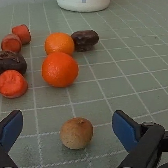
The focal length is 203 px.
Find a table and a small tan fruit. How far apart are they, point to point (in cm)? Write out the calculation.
Table: pixel (163, 68), depth ≈ 25.6 cm
Small tan fruit: pixel (76, 133), depth ≈ 14.9 cm
Difference in the image plane ≈ 13.3 cm
Depth difference = 25.6 - 14.9 = 10.7 cm
Total distance = √(difference in the image plane² + depth difference²) = √(13.3² + 10.7²) = 17.1 cm
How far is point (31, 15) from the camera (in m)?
0.433
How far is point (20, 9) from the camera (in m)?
0.471
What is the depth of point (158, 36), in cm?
34.0
